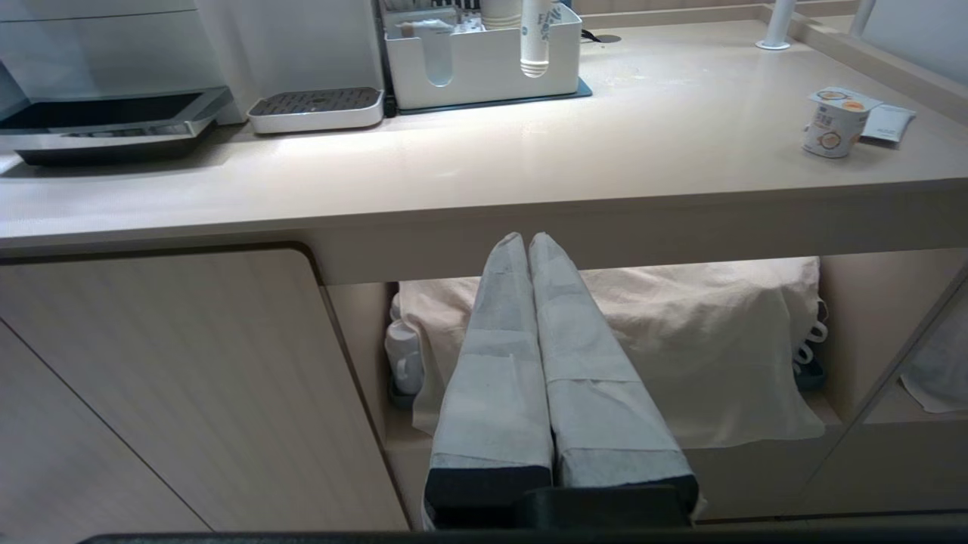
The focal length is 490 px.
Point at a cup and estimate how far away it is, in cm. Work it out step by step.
Pixel: (833, 125)
Edge pixels: (827, 158), (850, 90)
Size in the image = √((850 - 827)² + (158 - 90)²) = 72 px
Real size ≈ 7.7 cm
Distance = focal length × real size / size in the image = 490 × 7.7 / 72 = 52.4 cm
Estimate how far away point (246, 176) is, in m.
0.623
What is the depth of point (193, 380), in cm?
71.3
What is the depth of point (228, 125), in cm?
75.4
